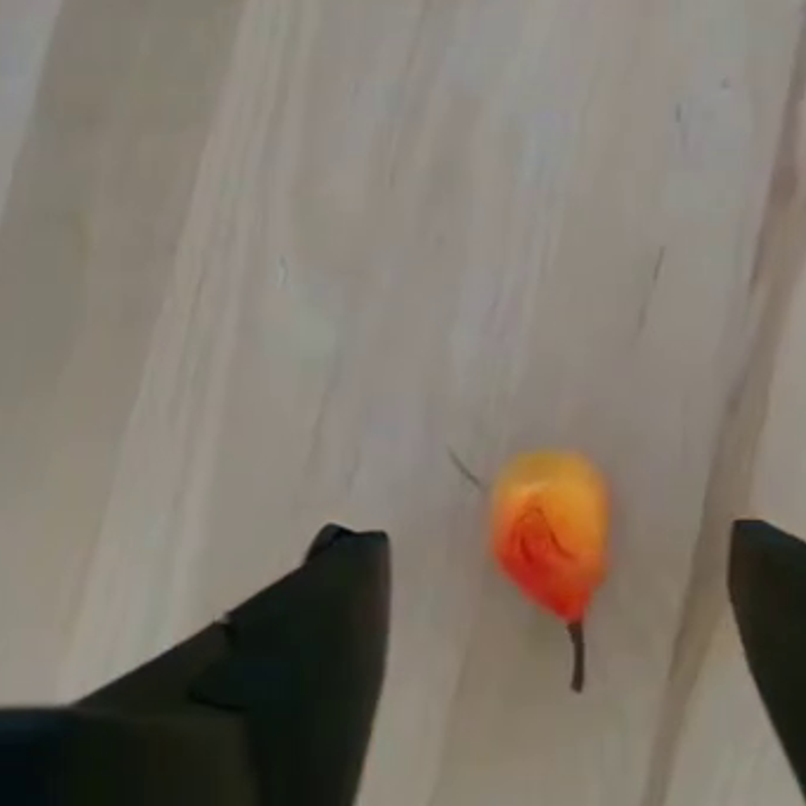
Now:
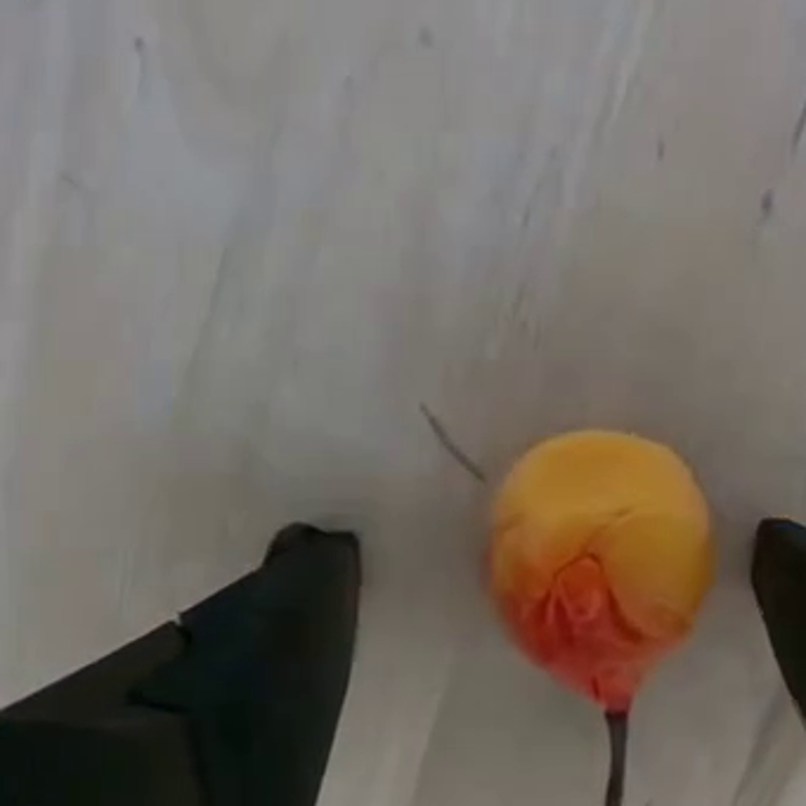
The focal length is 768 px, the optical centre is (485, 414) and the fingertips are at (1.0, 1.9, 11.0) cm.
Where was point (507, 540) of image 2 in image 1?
[494, 513]
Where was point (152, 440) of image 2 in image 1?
[293, 478]
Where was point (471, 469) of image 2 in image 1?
[477, 483]
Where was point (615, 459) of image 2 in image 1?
[555, 461]
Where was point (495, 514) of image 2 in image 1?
[490, 501]
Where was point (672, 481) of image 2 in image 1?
[586, 473]
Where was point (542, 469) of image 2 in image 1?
[514, 472]
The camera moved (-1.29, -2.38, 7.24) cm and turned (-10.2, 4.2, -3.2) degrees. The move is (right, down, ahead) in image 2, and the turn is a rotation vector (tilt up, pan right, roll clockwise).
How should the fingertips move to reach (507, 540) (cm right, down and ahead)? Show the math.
In image 1: (494, 513)
Lens distortion: small
With the camera's turn undone = (494, 513) rotated by (10.2, -4.2, 3.2) degrees = (436, 375)
Disparity in y = 375 − 540 = -165 px
Pixels from centre = 375 − 414 = -39 px
Depth = (focal length × move down − pixels from centre × move ahead) / disparity = (768 × (-2.38) − (-39) × 7.24) / (-165) = (-1827.84 − (-282.36)) / (-165) = -1545.48 / (-165) = 9.4 cm
Right of the camera = (x − centre x) × depth / focal length = (507 − 485) × 9.4 / 768 = 0.3 cm
Down from the camera = (y − centre y) × depth / focal length = (540 − 414) × 9.4 / 768 = 1.5 cm
From the fingertips = (right, down, depth) − fingertips = (0.3, 1.5, 9.4) − (1.0, 1.9, 11.0) = (-0.7, -0.4, -1.6) cm
Between the fingers? yes
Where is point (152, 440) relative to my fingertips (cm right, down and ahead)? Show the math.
In image 1: (293, 478)
Lens distortion: small
With the camera's turn undone = (293, 478) rotated by (10.2, -4.2, 3.2) degrees = (232, 328)
Disparity in y = 328 − 440 = -112 px
Pixels from centre = 328 − 414 = -86 px
Depth = (focal length × move down − pixels from centre × move ahead) / disparity = (768 × (-2.38) − (-86) × 7.24) / (-112) = (-1827.84 − (-622.64)) / (-112) = -1205.2 / (-112) = 10.8 cm
Right of the camera = (x − centre x) × depth / focal length = (152 − 485) × 10.8 / 768 = -4.7 cm
Down from the camera = (y − centre y) × depth / focal length = (440 − 414) × 10.8 / 768 = 0.4 cm
From the fingertips = (right, down, depth) − fingertips = (-4.7, 0.4, 10.8) − (1.0, 1.9, 11.0) = (-5.7, -1.5, -0.2) cm
Between the fingers? no
